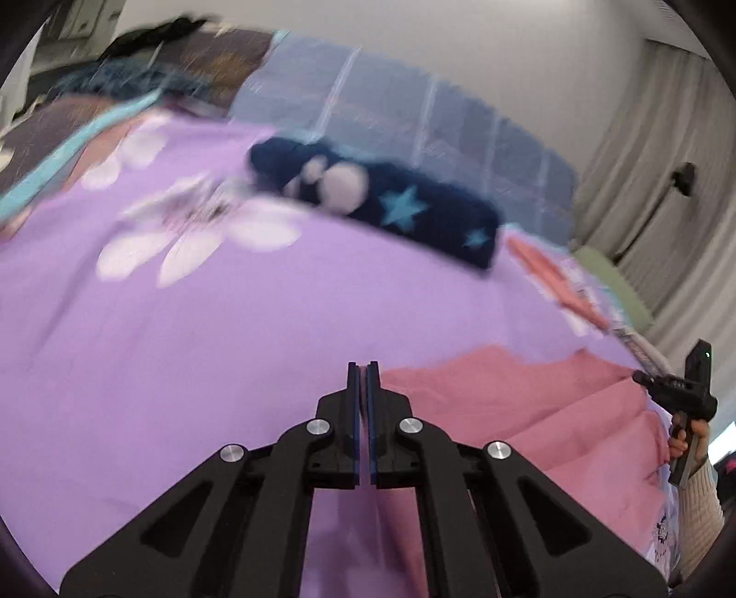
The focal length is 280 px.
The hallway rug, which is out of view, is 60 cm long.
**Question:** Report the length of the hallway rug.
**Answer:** The hallway rug is 60 cm long.

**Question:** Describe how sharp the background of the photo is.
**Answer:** Blurry and soft

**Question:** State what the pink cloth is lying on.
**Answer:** The pink cloth is lying on the purple bedspread with white flowers.

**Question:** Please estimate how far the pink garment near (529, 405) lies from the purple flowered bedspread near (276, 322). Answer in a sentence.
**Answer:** The actual distance between the pink garment near (529, 405) and the purple flowered bedspread near (276, 322) is close to 0.211 metres.

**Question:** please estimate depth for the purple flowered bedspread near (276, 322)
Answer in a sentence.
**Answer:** Relative to the camera, the purple flowered bedspread near (276, 322) sits at a depth of 0.177 metres.

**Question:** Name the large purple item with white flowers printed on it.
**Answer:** A bedspread

